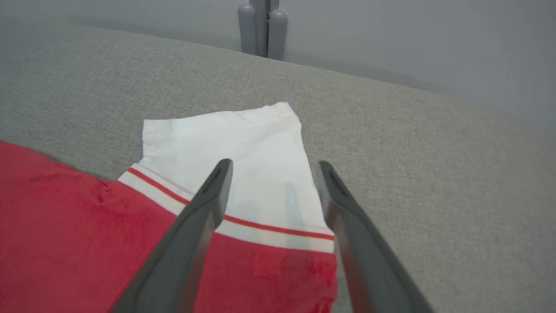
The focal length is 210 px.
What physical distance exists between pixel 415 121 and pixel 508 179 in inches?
3.99

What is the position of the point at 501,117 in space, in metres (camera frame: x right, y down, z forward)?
(0.257, -0.041, 0.233)

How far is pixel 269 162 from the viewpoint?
0.177 m

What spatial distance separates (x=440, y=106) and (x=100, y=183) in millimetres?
333

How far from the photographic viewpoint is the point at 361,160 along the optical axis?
0.189 metres

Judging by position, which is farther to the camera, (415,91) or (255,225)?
(415,91)

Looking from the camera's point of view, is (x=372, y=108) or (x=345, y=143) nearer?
(x=345, y=143)

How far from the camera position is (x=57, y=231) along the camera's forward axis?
0.145 metres

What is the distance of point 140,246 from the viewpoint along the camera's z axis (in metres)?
0.145

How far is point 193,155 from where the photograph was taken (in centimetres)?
17.3

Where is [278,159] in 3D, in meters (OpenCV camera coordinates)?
(0.001, 0.005, 0.179)

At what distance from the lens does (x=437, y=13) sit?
368 millimetres

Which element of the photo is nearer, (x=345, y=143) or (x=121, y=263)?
(x=121, y=263)

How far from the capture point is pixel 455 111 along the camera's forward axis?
9.06 inches

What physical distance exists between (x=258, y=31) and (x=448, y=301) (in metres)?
0.547

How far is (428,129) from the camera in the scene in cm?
21.2

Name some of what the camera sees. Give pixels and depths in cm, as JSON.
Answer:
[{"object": "grey post", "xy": [261, 26], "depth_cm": 48.2}]

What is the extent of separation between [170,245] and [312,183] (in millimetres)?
126
